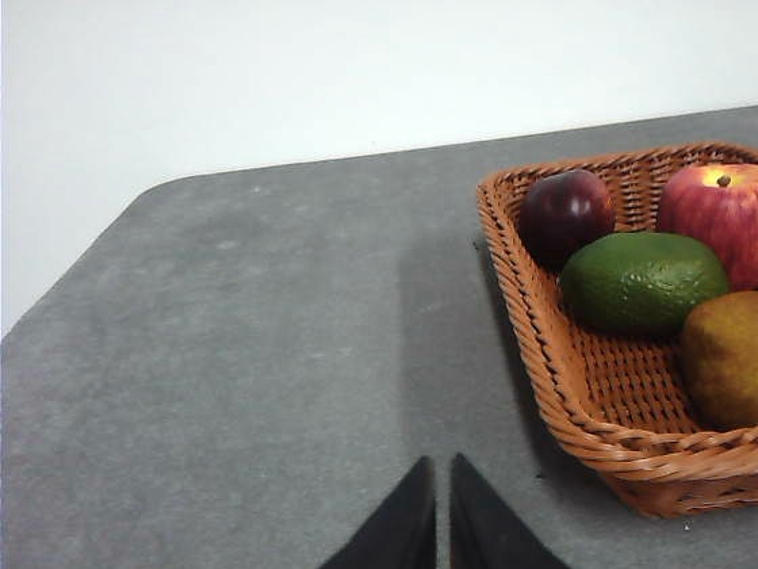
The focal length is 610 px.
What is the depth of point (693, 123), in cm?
68.2
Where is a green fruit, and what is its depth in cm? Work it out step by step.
Pixel: (632, 283)
Opposite edges: (561, 283), (727, 283)
Span in the image = 727 − 561 = 166 px
Real span ≈ 8.3 cm
Distance = focal length × real span ÷ span in the image = 610 × 8.3 ÷ 166 = 30.5 cm
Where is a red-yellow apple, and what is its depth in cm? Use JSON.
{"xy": [728, 206], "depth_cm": 32.6}
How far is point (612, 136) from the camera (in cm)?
67.9
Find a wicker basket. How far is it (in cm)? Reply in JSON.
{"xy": [612, 400], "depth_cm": 29.5}
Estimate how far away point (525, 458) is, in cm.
28.4
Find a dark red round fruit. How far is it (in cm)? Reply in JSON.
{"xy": [566, 210], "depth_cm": 37.6}
